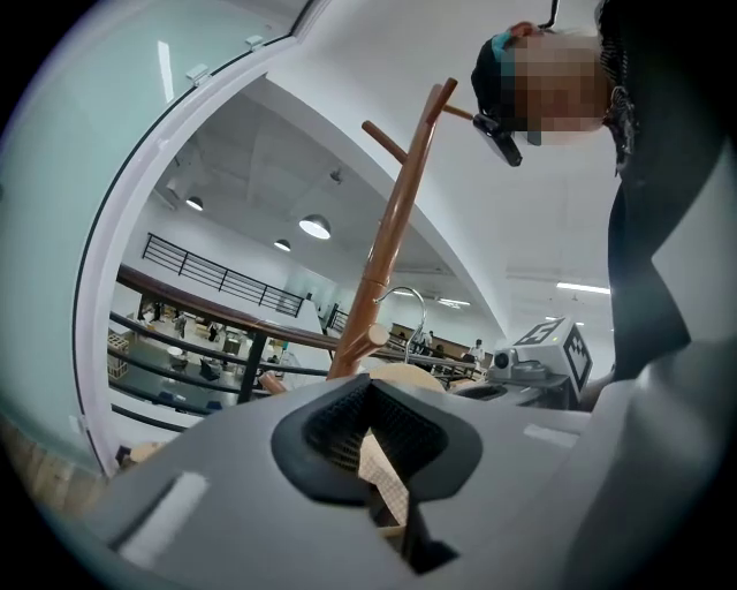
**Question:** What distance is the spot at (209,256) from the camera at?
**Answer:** It's about 4.90 m away.

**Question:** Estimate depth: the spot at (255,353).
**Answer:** I'd say 0.79 m.

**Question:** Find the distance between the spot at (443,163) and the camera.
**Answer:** Approximately 1.61 m.

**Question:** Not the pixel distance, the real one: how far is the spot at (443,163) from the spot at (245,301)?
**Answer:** My estimate is 6.93 m.

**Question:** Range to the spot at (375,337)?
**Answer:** The spot at (375,337) sits about 0.13 m away.

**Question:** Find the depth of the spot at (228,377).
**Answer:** It's about 5.04 m away.

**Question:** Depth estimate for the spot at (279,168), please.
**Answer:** Close to 3.24 m.

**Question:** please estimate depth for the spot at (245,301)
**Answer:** Close to 5.64 m.

